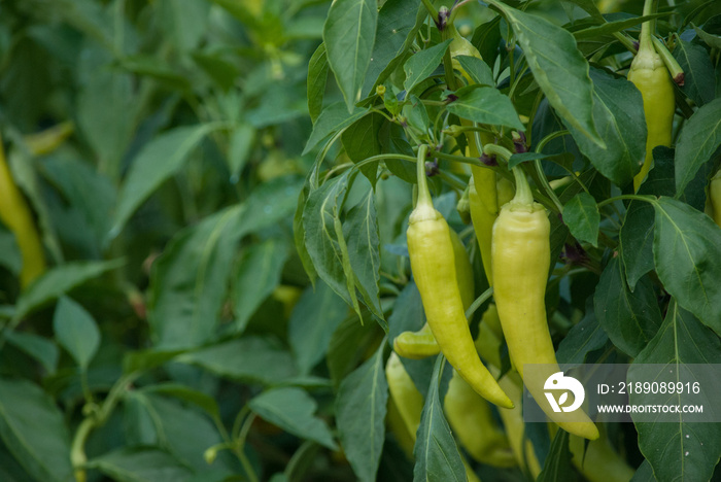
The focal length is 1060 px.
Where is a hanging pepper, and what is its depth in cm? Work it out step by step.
Position in the image: (528, 293)
Endpoints: (514, 169), (563, 428)
Apparent size = √((563 − 514)² + (428 − 169)²) = 264 px
Actual size ≈ 13.1 cm
Distance from the camera = focal length × actual size / apparent size = 1060 × 13.1 / 264 = 52.6 cm
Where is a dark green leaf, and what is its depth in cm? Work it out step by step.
Position in the image: (365, 250)
Endpoints: (368, 190), (379, 318)
Apparent size = √((379 − 368)² + (318 − 190)²) = 128 px
Actual size ≈ 6.9 cm
Distance from the camera = focal length × actual size / apparent size = 1060 × 6.9 / 128 = 57.1 cm
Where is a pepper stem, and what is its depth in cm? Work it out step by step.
Position in the image: (422, 178)
Endpoints: (421, 145), (425, 205)
Apparent size = √((425 − 421)² + (205 − 145)²) = 60 px
Actual size ≈ 3.0 cm
Distance from the camera = focal length × actual size / apparent size = 1060 × 3.0 / 60 = 53.0 cm
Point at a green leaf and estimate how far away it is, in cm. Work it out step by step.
Position in the image: (330, 238)
Endpoints: (322, 184), (358, 314)
Apparent size = √((358 − 322)² + (314 − 184)²) = 135 px
Actual size ≈ 6.9 cm
Distance from the camera = focal length × actual size / apparent size = 1060 × 6.9 / 135 = 54.2 cm
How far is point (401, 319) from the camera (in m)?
0.678
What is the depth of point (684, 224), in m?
0.517
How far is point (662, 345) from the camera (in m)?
0.548
